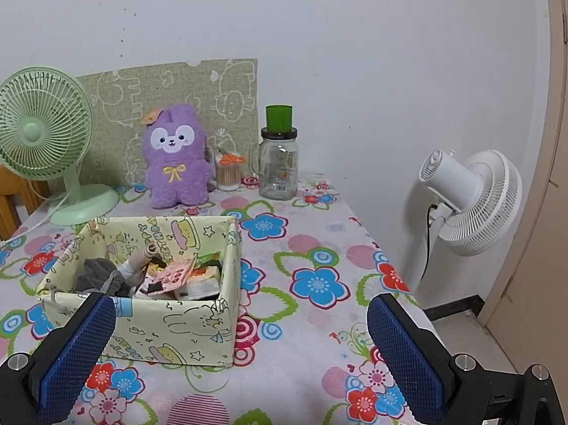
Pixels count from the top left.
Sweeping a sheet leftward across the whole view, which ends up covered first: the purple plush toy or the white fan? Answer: the white fan
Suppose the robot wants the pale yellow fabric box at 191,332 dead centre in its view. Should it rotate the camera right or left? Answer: left
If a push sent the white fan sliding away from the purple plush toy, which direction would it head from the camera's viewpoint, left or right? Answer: right
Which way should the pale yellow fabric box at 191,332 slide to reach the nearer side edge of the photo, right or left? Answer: left
